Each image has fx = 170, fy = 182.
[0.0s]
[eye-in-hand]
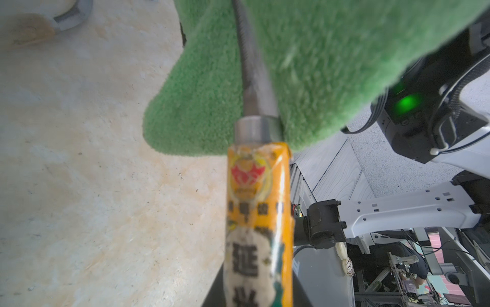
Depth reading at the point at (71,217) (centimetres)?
Roughly 16.0cm
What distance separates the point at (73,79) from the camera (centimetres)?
Roughly 19.7cm
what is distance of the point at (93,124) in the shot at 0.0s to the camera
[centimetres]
Roughly 19.8cm
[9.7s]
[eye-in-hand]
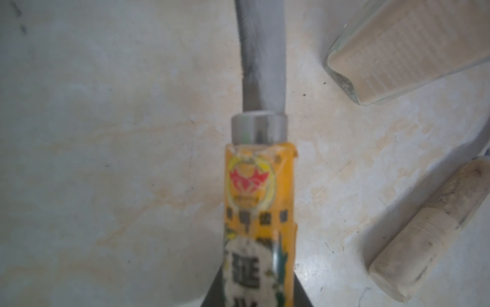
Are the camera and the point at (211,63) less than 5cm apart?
No
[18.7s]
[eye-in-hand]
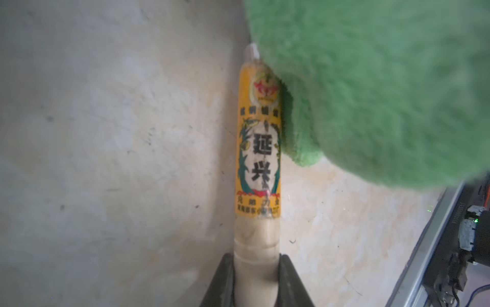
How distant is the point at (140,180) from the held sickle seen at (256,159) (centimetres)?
Roughly 5.1cm
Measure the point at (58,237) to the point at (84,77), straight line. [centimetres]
Roughly 5.6cm
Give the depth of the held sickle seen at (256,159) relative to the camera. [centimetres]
Roughly 7.5cm
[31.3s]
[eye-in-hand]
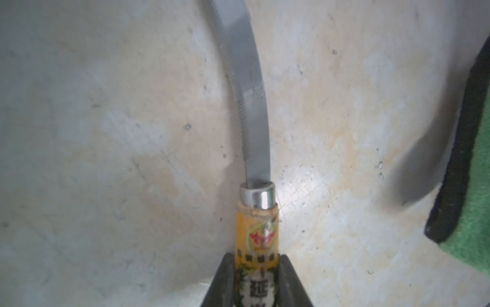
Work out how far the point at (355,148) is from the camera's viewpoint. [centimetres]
Roughly 9.8cm
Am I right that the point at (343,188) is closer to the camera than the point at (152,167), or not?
No
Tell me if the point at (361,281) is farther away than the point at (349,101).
Yes
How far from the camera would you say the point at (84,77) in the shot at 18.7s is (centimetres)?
Roughly 6.4cm
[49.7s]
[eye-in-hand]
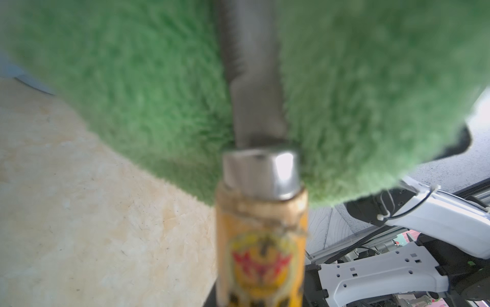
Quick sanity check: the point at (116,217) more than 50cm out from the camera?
No
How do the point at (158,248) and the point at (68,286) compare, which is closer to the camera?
The point at (68,286)
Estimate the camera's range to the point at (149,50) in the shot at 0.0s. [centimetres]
Roughly 30.0cm
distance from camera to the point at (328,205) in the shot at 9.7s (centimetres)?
Roughly 10.9cm
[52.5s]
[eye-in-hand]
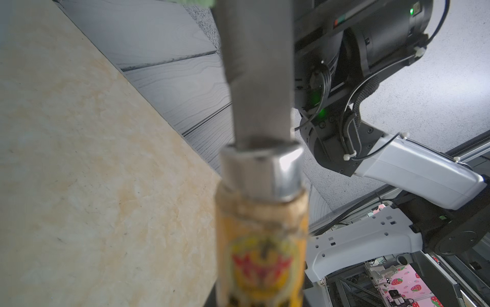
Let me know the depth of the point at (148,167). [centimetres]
Roughly 34.1cm
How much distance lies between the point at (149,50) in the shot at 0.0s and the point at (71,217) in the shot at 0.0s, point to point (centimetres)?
Roughly 27.1cm
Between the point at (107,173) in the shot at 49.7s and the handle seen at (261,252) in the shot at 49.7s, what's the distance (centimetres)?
Roughly 33.0cm
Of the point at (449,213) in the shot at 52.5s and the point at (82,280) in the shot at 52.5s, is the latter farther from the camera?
No
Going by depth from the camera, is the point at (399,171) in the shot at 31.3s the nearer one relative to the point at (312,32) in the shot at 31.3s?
No
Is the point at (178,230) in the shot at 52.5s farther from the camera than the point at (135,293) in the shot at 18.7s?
Yes
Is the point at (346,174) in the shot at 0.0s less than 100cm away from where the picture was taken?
Yes
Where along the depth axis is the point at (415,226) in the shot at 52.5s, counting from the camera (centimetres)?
Roughly 25.9cm
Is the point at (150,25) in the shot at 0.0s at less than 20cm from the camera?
No
